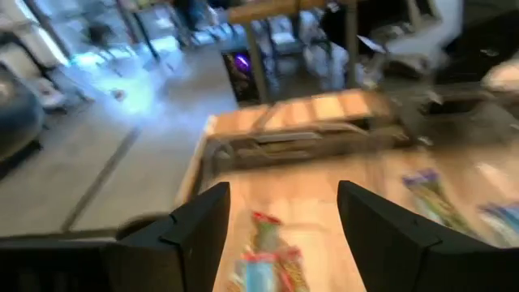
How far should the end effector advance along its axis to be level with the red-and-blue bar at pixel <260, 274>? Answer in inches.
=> 3.7 in
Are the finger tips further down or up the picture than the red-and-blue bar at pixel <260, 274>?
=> up
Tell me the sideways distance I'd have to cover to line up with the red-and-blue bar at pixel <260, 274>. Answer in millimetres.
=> left 11 mm
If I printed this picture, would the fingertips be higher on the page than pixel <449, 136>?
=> no
